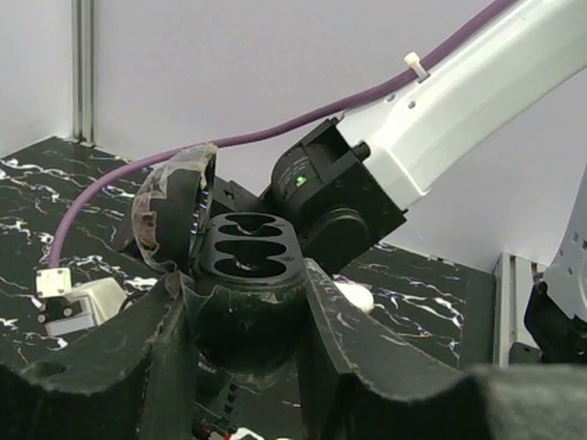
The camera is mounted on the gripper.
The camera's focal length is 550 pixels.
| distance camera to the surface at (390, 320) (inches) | 25 |
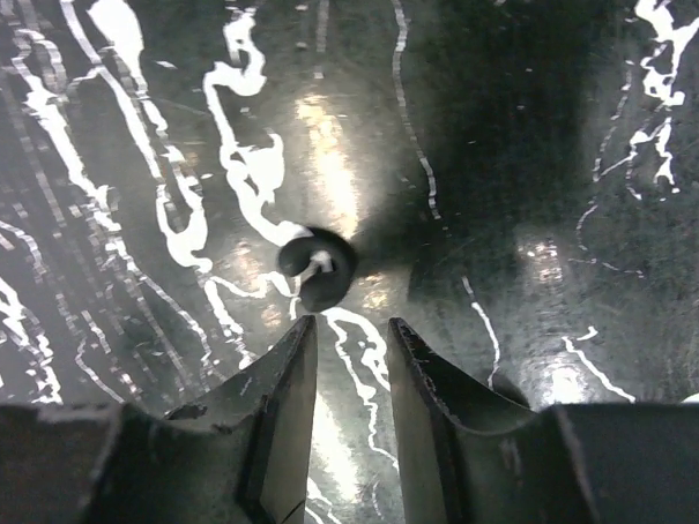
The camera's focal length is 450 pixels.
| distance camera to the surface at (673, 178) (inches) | 5 |
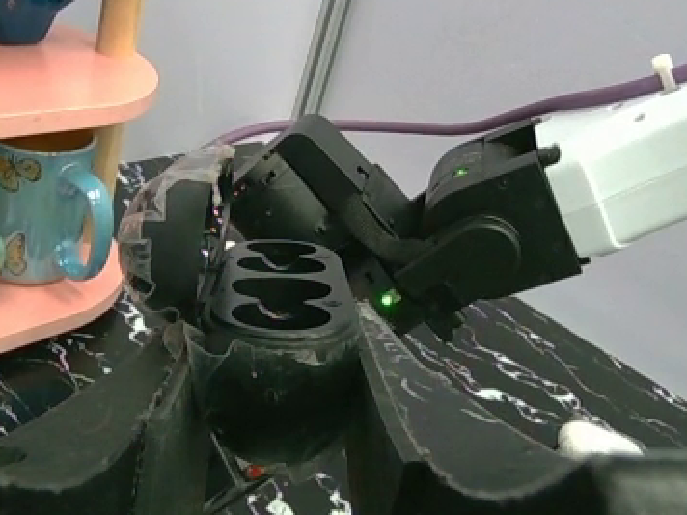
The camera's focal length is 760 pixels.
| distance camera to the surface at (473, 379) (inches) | 26 |
